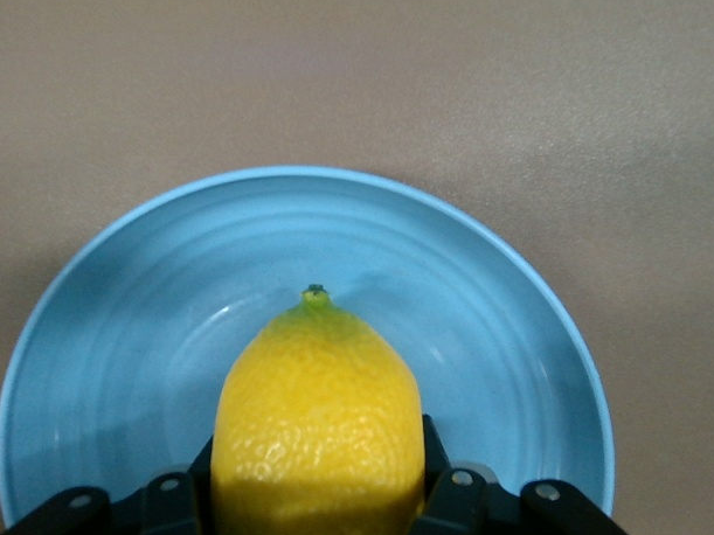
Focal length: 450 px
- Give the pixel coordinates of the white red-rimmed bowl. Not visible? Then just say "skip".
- skip
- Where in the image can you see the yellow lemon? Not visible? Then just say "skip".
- (318, 430)
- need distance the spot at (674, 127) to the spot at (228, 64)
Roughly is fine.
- 16 centimetres
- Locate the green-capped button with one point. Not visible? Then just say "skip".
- skip
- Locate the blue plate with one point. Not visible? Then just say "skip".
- (122, 337)
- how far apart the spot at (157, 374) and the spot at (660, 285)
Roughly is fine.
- 18 centimetres
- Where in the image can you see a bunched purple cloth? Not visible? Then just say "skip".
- skip
